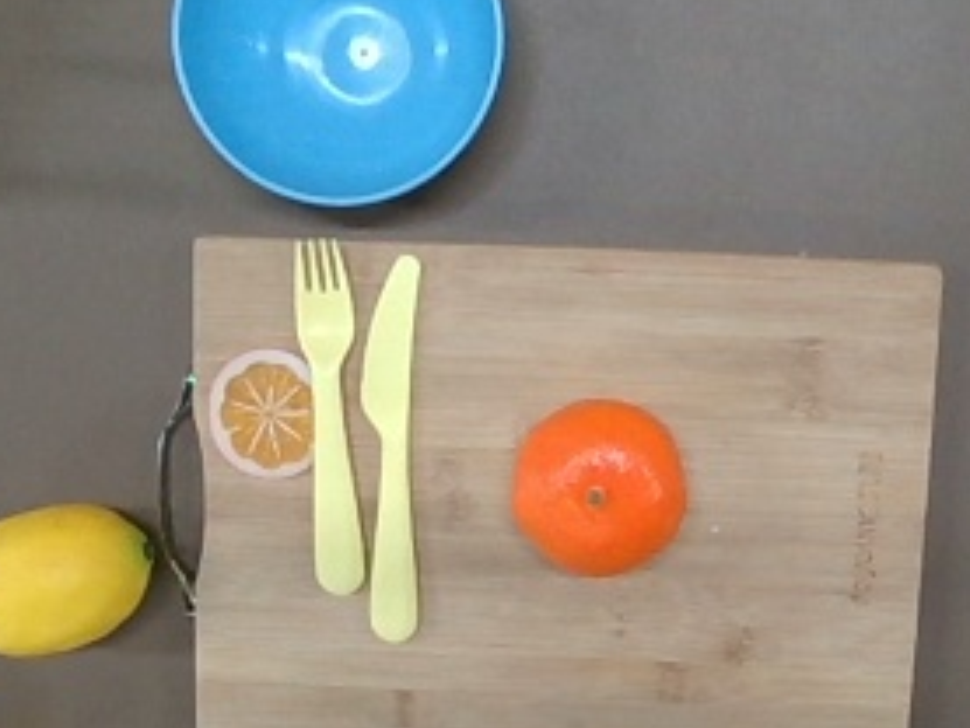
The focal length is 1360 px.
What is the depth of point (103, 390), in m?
0.622
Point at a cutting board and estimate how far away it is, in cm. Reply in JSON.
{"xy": [758, 649], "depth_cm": 61.7}
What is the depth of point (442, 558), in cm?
61.6
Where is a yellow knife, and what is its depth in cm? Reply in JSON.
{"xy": [383, 393], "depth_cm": 60.3}
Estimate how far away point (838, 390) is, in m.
0.600
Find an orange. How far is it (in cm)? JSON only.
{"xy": [604, 470], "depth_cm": 55.1}
